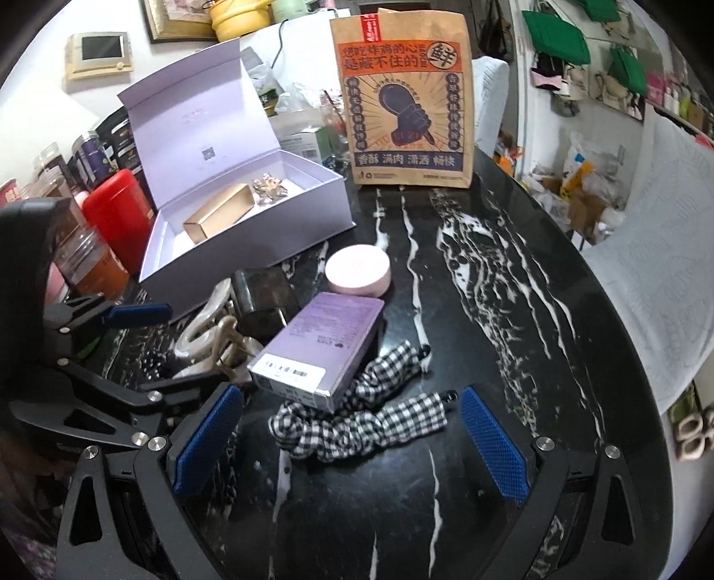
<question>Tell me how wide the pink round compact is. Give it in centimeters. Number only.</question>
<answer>5.1</answer>
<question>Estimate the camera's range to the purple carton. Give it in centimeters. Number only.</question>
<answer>13.8</answer>
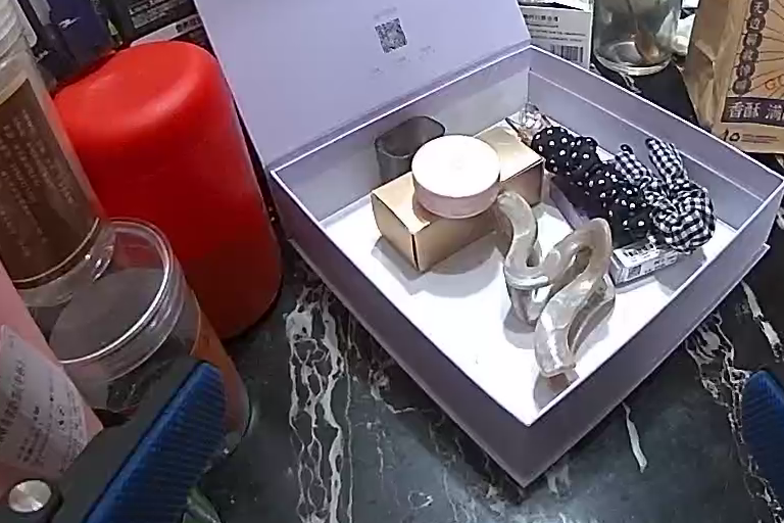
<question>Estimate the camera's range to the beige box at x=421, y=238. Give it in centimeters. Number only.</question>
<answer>34.9</answer>
